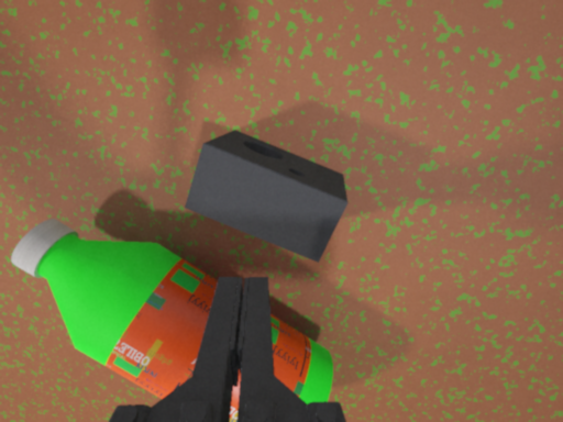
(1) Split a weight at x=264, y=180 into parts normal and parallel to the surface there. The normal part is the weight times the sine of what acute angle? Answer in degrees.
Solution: 90
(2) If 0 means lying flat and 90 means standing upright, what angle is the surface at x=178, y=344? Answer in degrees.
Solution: 35
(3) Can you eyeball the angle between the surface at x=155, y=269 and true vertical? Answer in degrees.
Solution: 12
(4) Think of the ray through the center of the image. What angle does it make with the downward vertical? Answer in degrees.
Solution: 22
